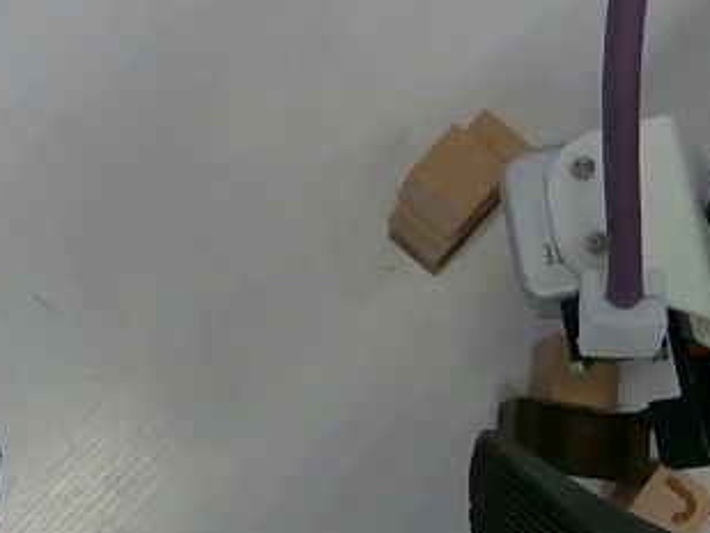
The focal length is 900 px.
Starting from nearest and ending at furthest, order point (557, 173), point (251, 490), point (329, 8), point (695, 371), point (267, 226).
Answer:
1. point (557, 173)
2. point (695, 371)
3. point (251, 490)
4. point (267, 226)
5. point (329, 8)

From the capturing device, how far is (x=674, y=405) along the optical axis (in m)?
0.27

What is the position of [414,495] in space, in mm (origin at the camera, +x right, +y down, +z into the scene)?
(27, 104, 407)

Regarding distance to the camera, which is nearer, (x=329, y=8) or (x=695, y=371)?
(x=695, y=371)

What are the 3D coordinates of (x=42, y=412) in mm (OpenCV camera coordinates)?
(-142, 66, 392)

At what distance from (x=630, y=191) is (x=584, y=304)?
0.03 meters

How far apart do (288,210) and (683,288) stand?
235 millimetres

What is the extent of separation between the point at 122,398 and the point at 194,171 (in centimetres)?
11.3

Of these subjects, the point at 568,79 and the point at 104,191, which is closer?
the point at 104,191

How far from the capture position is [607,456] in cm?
40.7

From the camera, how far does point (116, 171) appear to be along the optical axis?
1.390ft

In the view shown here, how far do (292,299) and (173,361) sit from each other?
0.06 meters

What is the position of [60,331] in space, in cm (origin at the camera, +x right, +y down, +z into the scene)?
(-13.5, 3.0, 40.2)

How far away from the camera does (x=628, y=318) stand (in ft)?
0.72

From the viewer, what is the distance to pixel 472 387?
1.387 feet

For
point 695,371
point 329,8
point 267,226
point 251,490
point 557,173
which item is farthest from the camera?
point 329,8

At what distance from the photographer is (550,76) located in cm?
46.6

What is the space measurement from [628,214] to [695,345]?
7.1cm

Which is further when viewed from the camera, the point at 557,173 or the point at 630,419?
the point at 630,419

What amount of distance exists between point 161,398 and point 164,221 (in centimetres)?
8.4

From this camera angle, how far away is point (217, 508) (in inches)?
15.48

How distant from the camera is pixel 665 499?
0.39m

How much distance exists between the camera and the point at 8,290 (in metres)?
0.40
